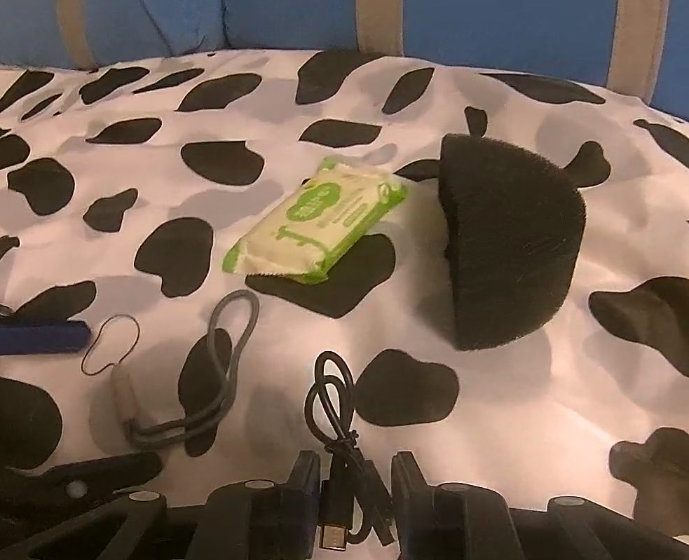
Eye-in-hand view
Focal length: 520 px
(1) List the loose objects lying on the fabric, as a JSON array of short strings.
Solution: ["wipes packet", "foam block", "wrist strap", "USB cable", "blue object", "black object at lower left"]
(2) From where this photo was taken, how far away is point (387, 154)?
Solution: 14.5 inches
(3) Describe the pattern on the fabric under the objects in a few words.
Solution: Black cow-like patches on white
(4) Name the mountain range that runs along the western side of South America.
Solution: The Andes
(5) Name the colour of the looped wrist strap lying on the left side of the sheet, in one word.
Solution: Grey
